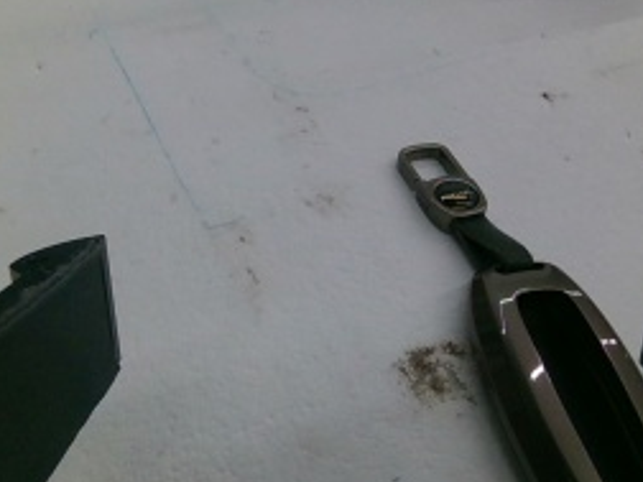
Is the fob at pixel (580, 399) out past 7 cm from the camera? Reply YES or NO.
YES
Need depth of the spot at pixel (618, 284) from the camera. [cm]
approx. 18.6 cm
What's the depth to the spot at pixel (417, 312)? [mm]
approx. 174 mm
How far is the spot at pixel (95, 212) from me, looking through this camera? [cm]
approx. 19.3 cm
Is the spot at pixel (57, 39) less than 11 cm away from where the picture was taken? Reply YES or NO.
NO
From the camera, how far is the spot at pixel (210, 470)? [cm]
approx. 14.0 cm
